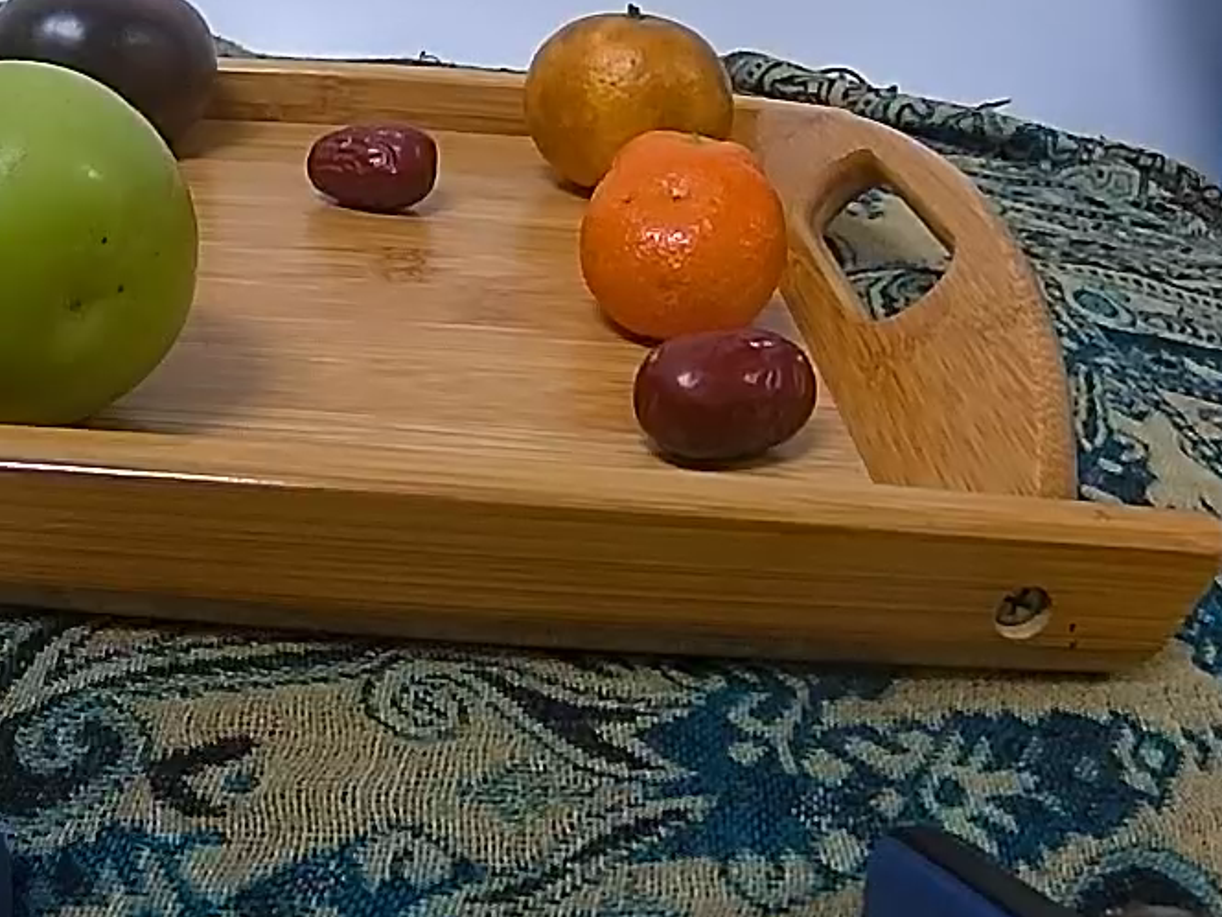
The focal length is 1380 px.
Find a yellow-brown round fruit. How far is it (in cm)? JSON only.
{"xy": [615, 74], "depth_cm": 32.2}
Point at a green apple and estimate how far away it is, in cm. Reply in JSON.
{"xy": [11, 225], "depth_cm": 18.6}
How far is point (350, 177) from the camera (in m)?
0.32
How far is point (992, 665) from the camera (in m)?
0.19
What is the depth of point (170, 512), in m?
0.18
